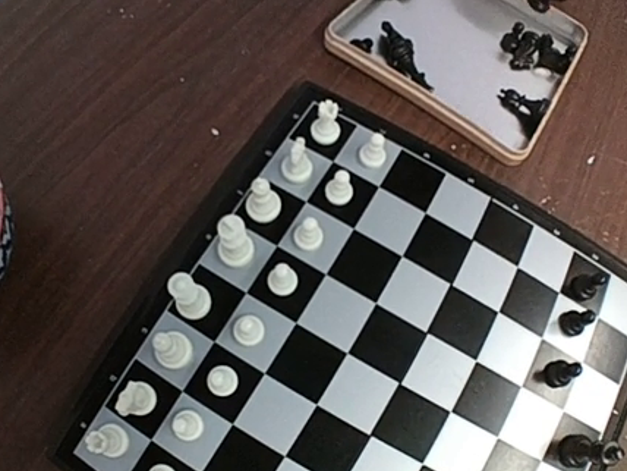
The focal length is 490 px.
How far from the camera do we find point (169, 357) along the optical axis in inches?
9.37

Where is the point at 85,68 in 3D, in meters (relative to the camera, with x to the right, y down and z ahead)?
(-0.173, -0.129, 0.336)

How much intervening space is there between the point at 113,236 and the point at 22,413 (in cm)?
12.3

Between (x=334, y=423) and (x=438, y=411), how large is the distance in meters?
0.056

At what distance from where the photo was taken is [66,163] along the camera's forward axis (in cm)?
30.5

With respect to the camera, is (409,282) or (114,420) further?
(409,282)

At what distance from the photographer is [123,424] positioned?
0.234 metres

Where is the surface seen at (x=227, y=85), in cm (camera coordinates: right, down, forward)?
(-6.0, -10.5, 33.2)

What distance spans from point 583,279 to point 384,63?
7.94 inches

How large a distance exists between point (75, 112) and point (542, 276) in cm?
33.3

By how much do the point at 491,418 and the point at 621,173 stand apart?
21.7 cm

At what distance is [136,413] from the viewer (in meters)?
0.232

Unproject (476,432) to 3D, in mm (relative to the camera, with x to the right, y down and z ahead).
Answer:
(88, 105, 241)

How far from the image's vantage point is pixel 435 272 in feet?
0.895

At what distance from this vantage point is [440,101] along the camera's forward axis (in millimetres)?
318

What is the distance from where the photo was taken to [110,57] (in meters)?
0.340

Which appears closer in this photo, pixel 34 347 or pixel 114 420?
pixel 114 420

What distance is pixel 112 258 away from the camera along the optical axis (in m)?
0.283

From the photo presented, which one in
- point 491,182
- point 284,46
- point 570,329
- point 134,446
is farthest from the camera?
point 284,46

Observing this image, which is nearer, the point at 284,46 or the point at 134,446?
the point at 134,446

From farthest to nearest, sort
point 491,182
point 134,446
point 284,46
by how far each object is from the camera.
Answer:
point 284,46 > point 491,182 > point 134,446

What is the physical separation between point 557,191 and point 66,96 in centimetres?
36.1

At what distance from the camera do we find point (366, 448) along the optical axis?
0.237m
